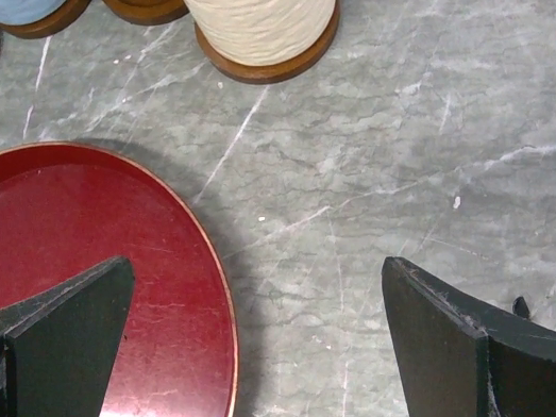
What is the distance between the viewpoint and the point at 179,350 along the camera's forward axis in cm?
31.3

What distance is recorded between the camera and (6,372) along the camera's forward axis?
8.1 cm

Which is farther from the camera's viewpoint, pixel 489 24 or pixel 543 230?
pixel 489 24

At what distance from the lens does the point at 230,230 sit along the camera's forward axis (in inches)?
12.76

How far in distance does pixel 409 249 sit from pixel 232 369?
135 mm

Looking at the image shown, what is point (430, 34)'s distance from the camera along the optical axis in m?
0.322

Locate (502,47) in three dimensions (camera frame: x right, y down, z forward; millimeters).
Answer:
(152, -109, 311)

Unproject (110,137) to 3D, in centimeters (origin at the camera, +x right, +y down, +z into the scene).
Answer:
(-13.1, -5.5, 35.7)

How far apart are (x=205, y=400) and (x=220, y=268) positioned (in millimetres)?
90

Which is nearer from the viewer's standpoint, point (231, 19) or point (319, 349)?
point (231, 19)

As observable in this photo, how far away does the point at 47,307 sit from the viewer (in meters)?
0.098

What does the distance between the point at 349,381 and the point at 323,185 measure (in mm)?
128

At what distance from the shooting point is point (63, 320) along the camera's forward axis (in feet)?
0.333

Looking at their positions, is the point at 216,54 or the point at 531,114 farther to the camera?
the point at 216,54

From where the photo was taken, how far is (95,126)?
0.362m

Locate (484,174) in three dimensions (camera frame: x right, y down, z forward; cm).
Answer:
(13.3, -2.2, 29.8)

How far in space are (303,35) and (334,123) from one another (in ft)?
0.205

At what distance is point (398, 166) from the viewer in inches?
12.19

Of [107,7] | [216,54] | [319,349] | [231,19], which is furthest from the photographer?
[107,7]

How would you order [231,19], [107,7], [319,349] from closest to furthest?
[231,19]
[319,349]
[107,7]

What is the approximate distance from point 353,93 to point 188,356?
0.214 m

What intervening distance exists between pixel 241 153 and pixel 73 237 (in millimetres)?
142

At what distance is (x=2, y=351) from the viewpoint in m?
0.080
